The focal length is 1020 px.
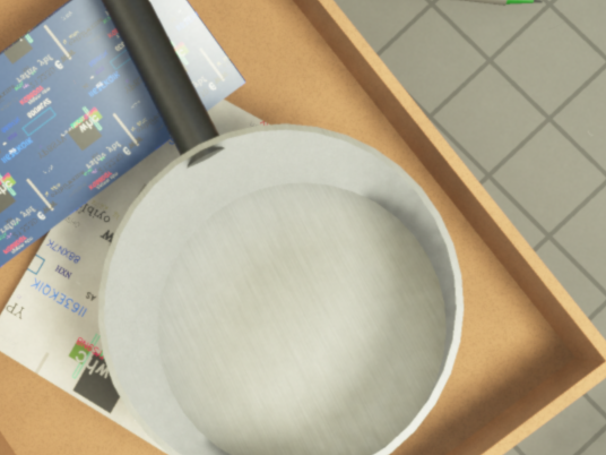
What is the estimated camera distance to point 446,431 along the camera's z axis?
0.575m

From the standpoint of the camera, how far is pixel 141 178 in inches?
23.14

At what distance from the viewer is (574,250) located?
58.4 cm

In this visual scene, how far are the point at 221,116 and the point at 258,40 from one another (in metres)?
0.053

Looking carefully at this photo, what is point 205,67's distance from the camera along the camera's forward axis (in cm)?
55.9

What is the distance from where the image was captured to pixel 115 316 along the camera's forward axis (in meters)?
0.496

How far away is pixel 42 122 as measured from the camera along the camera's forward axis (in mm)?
547

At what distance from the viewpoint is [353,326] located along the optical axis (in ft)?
1.826

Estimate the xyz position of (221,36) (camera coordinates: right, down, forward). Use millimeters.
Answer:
(-49, -114, 605)

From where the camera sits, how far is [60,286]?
0.584 meters

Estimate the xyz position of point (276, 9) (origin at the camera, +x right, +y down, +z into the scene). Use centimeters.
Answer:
(-1.6, -13.0, 60.5)

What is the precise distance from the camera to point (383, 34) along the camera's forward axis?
602 mm

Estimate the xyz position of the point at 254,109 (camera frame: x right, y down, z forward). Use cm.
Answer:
(-2.8, -7.0, 59.9)

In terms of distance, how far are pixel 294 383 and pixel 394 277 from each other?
7.9 cm
